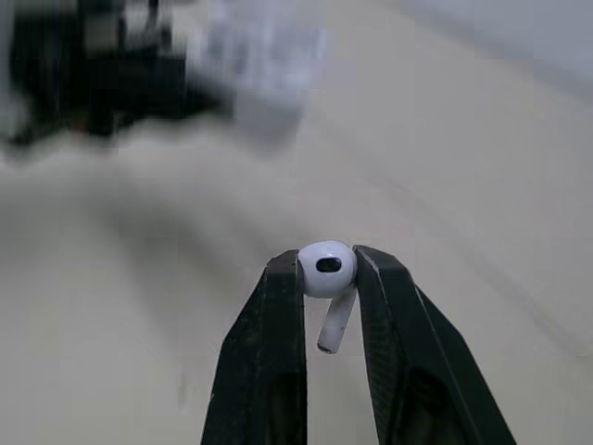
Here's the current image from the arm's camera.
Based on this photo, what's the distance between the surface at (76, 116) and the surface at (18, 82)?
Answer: About 23 mm apart.
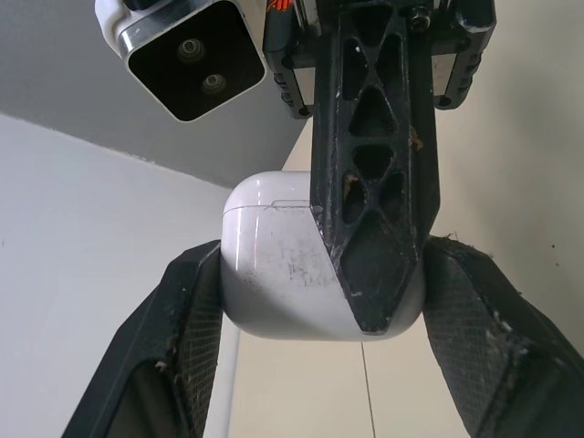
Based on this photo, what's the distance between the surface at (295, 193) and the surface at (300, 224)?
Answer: About 8 mm apart.
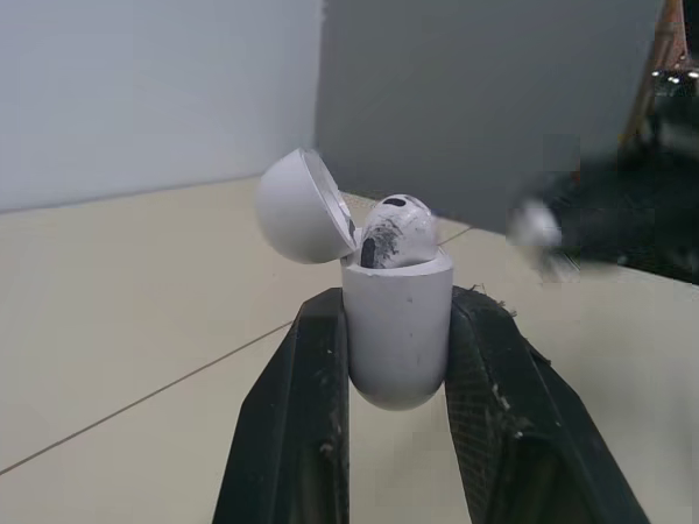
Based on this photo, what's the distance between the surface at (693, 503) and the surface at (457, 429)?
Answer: About 221 mm apart.
